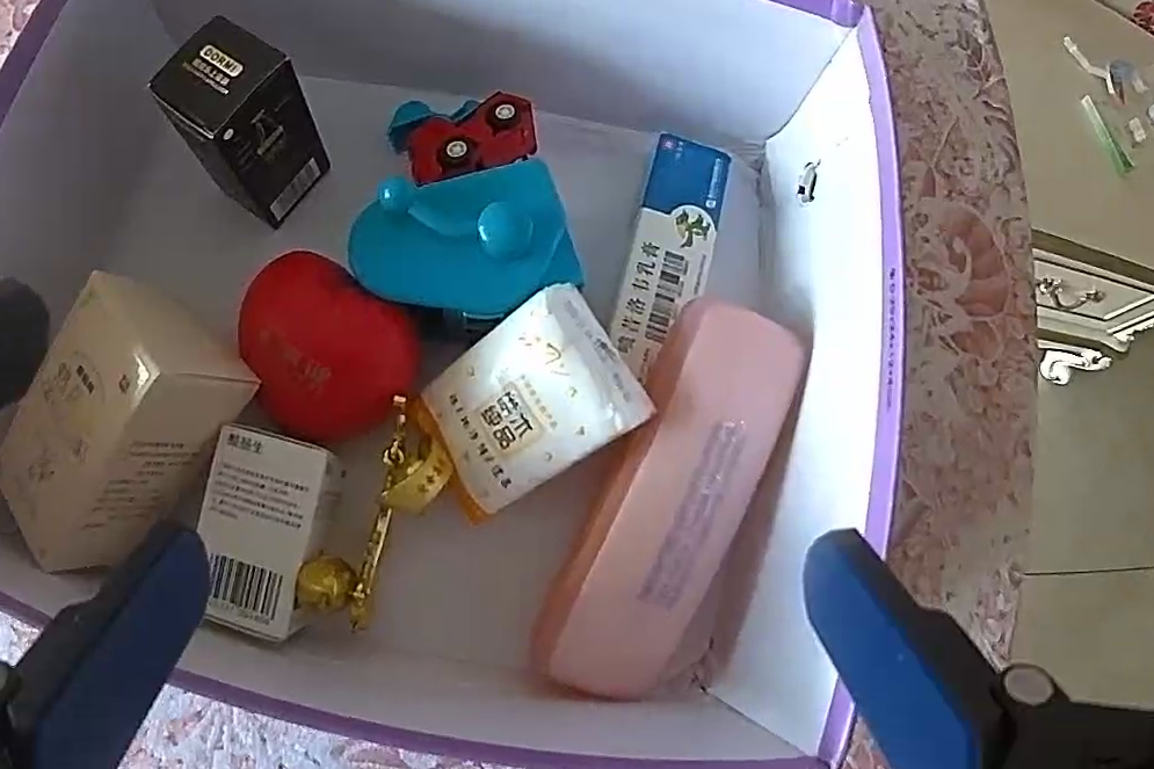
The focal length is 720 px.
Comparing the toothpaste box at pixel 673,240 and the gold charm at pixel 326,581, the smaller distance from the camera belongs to the gold charm.
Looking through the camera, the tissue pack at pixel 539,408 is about 22.5 cm away.
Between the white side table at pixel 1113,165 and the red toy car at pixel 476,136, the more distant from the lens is the white side table.
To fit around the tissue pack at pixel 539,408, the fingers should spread 6.7 cm.
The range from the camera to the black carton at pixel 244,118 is 22.0 cm.
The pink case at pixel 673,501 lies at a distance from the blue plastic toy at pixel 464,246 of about 10.9 cm.
